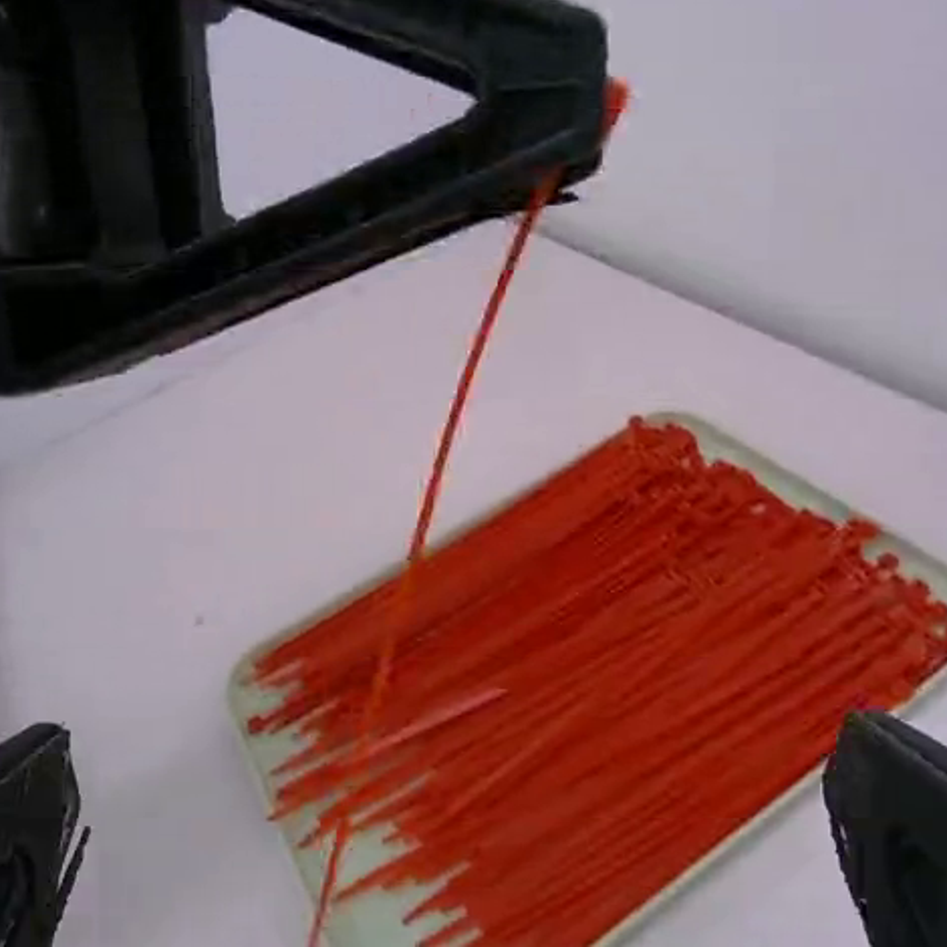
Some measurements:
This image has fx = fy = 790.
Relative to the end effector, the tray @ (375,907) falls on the left.
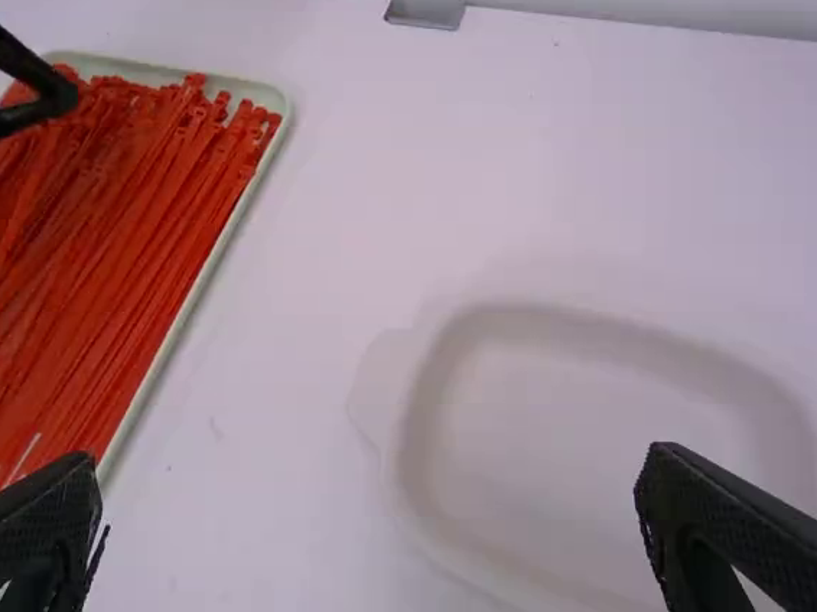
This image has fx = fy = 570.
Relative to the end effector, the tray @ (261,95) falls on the left.
